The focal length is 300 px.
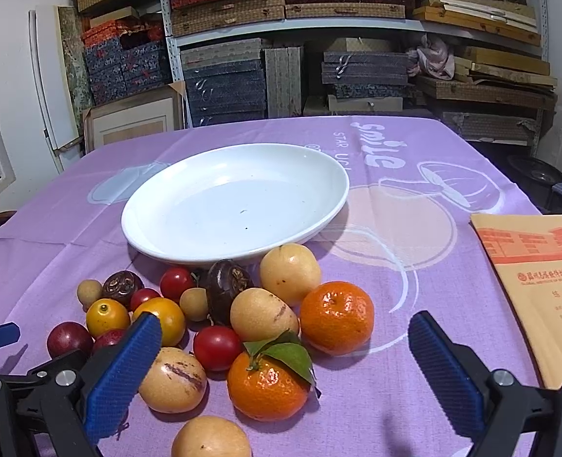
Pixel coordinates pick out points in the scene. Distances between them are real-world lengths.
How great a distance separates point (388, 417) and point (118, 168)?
0.62 m

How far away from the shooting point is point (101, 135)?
53.25 inches

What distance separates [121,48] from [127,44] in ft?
0.21

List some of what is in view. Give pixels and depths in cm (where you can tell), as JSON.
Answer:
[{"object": "orange exercise book", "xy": [556, 294]}, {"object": "white plate", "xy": [234, 207], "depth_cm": 34.3}]

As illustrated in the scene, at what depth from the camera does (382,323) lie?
0.20 m

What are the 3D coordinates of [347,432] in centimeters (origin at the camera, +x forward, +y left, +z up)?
(14.1, -3.8, -11.8)

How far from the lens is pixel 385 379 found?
16.6 centimetres

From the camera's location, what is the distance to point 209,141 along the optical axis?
1.975 ft

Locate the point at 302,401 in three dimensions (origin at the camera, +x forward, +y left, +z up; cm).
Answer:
(14.1, -1.1, -9.3)

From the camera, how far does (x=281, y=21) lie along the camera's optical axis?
1085 millimetres

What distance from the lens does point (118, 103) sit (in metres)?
1.31

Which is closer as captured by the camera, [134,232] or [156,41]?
[134,232]

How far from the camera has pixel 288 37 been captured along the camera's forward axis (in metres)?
1.27

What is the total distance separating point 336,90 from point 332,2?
431 millimetres

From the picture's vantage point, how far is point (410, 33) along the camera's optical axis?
3.742 ft

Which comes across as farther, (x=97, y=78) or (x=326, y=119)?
(x=97, y=78)

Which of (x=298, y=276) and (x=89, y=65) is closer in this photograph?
(x=298, y=276)

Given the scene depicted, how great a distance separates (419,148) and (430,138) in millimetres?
80
